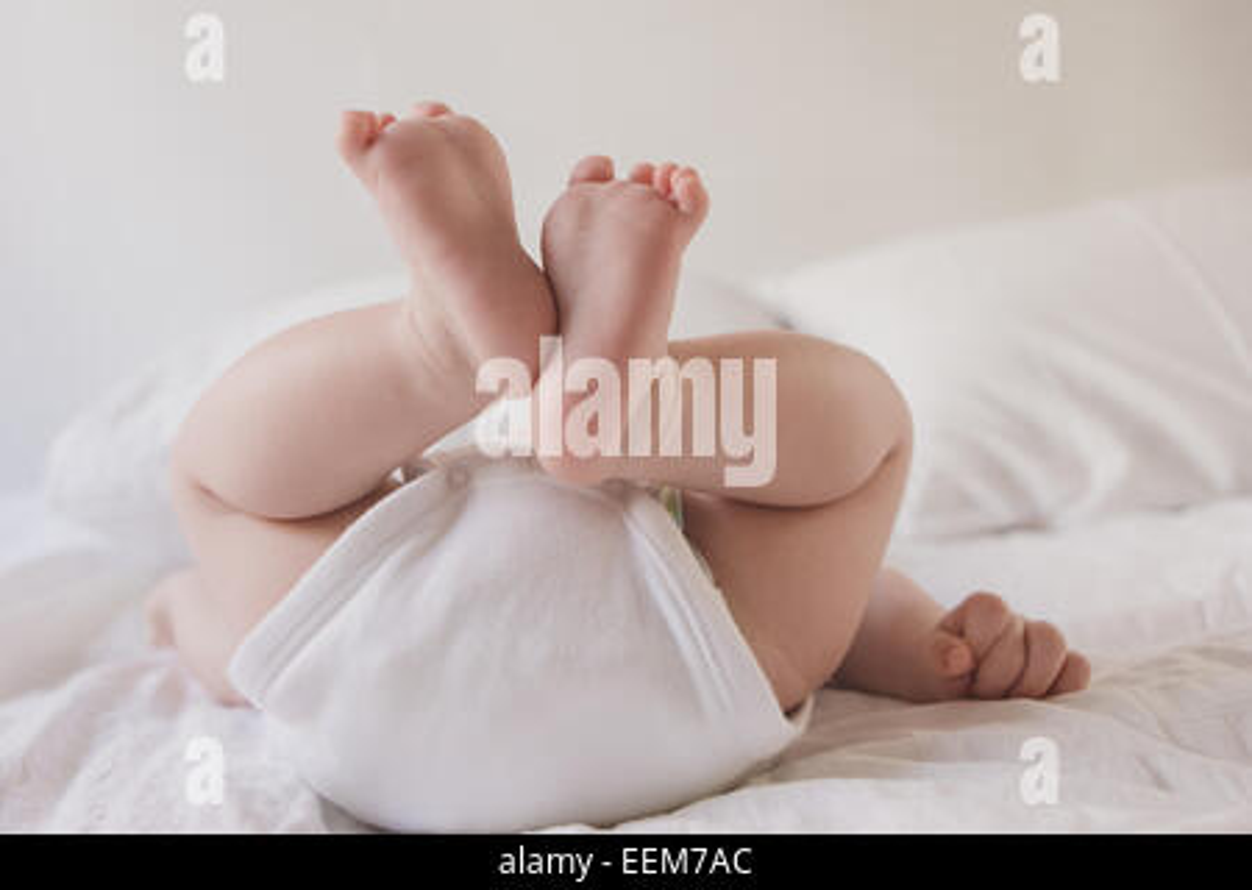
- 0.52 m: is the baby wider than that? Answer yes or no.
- No
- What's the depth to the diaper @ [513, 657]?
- 0.583 m from the camera.
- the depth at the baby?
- 0.579 m from the camera.
